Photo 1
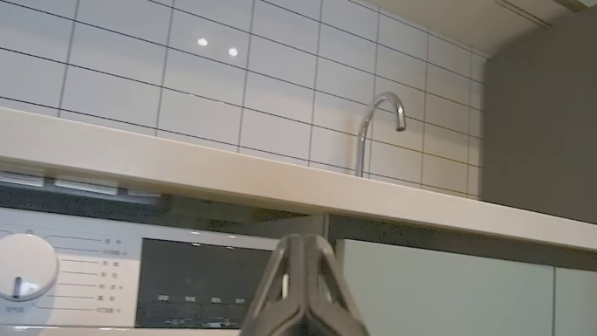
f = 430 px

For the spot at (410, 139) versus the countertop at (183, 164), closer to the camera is the countertop at (183, 164).
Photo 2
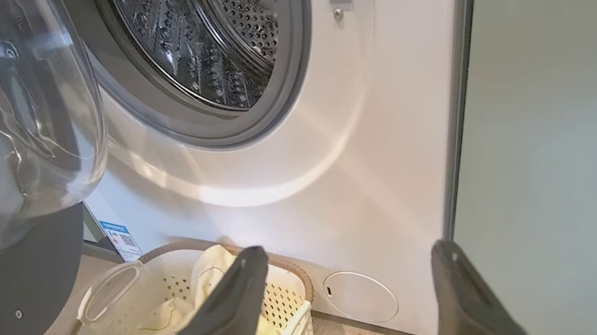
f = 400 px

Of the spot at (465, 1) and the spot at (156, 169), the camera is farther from the spot at (156, 169).
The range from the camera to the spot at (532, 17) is 10.6 inches.
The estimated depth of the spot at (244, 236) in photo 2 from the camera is 22.3 inches.
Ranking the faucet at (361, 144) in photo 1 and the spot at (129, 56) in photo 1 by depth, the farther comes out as the faucet at (361, 144) in photo 1.
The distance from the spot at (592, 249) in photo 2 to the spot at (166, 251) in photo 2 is 21.7 inches.
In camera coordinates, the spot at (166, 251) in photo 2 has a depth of 24.3 inches.
